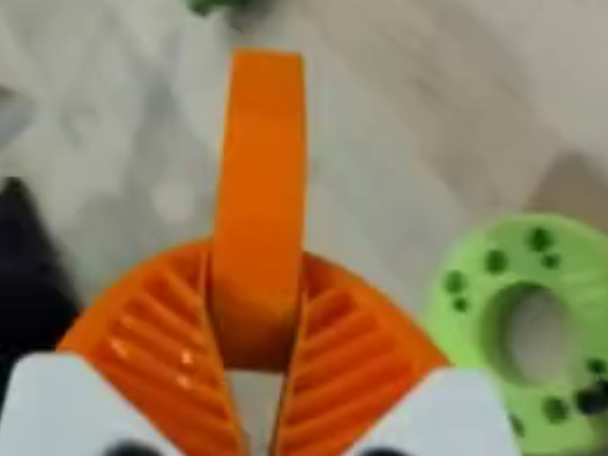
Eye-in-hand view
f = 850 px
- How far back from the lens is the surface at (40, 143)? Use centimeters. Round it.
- 60 cm.
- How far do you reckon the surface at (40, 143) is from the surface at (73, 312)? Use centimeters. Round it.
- 13 cm.
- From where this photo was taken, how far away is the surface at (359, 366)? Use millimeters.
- 140 mm.
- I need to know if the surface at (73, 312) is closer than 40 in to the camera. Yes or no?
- Yes.
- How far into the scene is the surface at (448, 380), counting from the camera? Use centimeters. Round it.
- 13 cm.
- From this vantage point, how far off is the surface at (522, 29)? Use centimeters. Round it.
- 36 cm.
